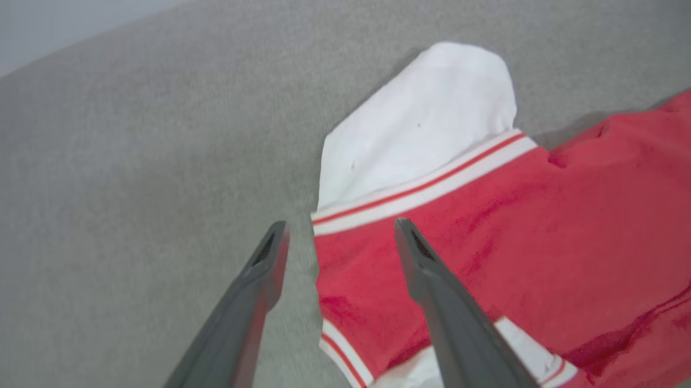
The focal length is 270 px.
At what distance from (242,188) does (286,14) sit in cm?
16.8

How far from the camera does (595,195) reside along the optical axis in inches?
8.18

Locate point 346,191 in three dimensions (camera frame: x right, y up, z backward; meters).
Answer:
(0.002, -0.004, -0.206)

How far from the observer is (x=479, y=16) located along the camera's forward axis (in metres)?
0.25

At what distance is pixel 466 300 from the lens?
6.7 cm

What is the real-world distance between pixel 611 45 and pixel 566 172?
17.4 cm

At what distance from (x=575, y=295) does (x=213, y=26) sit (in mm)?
376

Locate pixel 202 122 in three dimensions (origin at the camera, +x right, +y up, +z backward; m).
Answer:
(-0.119, 0.053, -0.221)

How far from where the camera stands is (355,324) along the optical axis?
0.19m

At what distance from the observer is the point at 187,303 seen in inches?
7.82

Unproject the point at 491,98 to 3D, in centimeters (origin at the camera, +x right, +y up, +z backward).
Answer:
(12.5, 7.4, -22.2)

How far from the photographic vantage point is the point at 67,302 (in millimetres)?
197

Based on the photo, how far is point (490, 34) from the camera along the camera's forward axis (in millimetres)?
248

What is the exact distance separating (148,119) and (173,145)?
0.03 meters

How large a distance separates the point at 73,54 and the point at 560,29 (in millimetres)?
469

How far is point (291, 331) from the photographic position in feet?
0.66

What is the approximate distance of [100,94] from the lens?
0.22 metres

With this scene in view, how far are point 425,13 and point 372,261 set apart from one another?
0.23 m
